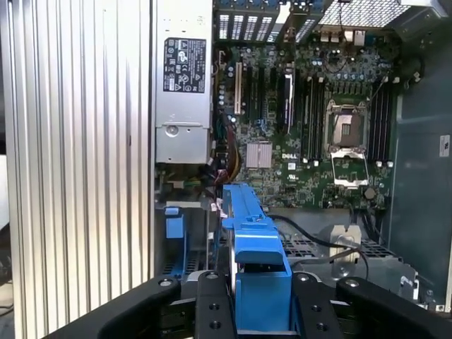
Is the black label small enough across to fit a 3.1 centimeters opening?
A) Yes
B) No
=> B
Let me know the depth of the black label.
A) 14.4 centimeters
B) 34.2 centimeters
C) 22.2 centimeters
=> B
